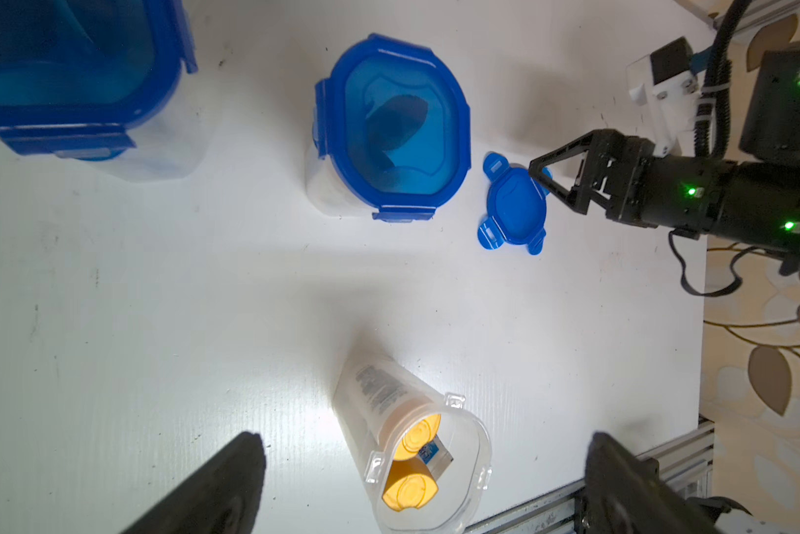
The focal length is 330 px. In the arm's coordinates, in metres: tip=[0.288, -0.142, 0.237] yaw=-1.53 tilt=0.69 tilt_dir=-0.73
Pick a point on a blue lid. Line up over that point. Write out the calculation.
Blue lid: pixel (392, 108)
Spot straight below the gripper: (299, 327)
Offset right in the picture ≈ 0.023 m
Offset up in the picture ≈ 0.126 m
Picture right, in the arm's axes = (cos(yaw), sin(yaw)) = (cos(-1.53), sin(-1.53)) = (0.041, -0.999)
Picture up, in the arm's axes = (-sin(yaw), cos(yaw)) = (0.999, 0.041)
Move = offset right × picture right + offset up × picture up = 0.023 × (0.041, -0.999) + 0.126 × (0.999, 0.041) = (0.127, -0.018) m
New position = tip + move = (0.288, -0.142) + (0.127, -0.018) = (0.415, -0.160) m
Distance to move = √(0.127² + (-0.018)²) = 0.128 m
Already lined up (within 0.02 m)? 0.128 ≥ 0.02, so no
